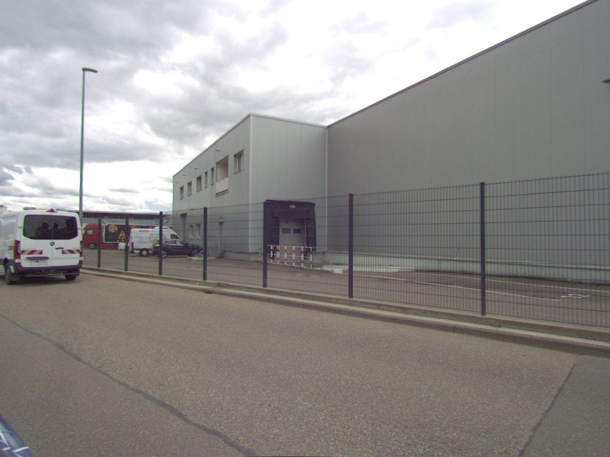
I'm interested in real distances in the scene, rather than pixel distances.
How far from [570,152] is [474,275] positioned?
5723mm

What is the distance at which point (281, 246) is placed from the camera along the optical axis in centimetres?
2643

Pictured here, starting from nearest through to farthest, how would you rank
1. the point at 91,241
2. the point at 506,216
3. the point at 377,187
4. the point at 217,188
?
the point at 91,241 < the point at 506,216 < the point at 377,187 < the point at 217,188

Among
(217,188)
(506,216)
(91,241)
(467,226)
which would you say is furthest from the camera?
(217,188)

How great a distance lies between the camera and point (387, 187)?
22188 millimetres

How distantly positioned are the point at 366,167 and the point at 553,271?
1222cm

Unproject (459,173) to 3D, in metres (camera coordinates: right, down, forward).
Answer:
(7.13, -2.46, 17.83)

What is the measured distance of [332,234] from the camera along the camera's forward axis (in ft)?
89.8

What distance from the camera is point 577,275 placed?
44.1ft

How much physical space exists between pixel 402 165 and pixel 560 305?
44.8ft

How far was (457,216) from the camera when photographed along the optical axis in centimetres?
1792

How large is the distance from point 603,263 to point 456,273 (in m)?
5.61

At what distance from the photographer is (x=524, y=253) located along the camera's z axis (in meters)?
15.1

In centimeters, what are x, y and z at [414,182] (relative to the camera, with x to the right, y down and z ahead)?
(578, -234, 2025)

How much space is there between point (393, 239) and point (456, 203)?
14.8 ft

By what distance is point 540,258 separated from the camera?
14626mm

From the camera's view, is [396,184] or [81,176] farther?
[396,184]

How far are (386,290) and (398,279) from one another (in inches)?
178

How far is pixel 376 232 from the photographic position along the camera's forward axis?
23.0 m

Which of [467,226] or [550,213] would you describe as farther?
[467,226]

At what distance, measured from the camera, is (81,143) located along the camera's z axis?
18.1 metres

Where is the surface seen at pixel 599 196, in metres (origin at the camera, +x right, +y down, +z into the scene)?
(9.83, -1.03, 13.04)

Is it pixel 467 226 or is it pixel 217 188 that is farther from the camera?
pixel 217 188
